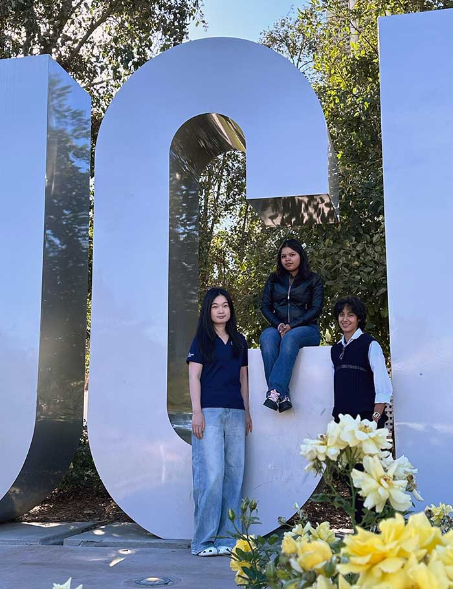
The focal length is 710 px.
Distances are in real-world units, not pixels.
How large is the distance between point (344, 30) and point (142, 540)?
712 cm

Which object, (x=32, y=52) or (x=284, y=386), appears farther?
(x=32, y=52)

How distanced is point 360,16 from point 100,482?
6700mm

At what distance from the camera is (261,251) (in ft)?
34.7

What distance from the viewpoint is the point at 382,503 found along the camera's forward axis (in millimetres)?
1453

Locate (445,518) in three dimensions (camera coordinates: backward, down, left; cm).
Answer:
(-200, 64, -62)

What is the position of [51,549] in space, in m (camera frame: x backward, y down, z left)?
(-4.98, 1.79, 1.23)

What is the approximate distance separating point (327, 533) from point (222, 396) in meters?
3.23

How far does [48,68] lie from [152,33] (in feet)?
14.3

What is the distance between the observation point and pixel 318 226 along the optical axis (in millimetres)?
8102

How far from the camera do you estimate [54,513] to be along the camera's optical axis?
21.1ft

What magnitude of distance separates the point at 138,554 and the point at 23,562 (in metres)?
0.75

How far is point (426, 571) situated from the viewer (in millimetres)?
1059

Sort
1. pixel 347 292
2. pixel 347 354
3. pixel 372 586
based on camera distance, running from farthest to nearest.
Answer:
pixel 347 292, pixel 347 354, pixel 372 586

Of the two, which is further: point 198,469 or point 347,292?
point 347,292

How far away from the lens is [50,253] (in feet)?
19.1

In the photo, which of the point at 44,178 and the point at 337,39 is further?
the point at 337,39

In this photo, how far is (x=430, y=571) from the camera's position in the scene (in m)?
1.08

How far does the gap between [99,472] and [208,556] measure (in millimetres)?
1127

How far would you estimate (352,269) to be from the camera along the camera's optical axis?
765cm

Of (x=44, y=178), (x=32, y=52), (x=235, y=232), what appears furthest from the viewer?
(x=235, y=232)

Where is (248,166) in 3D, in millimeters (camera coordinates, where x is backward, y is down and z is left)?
(-5270, -955, -166)

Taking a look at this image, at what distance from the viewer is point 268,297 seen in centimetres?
520
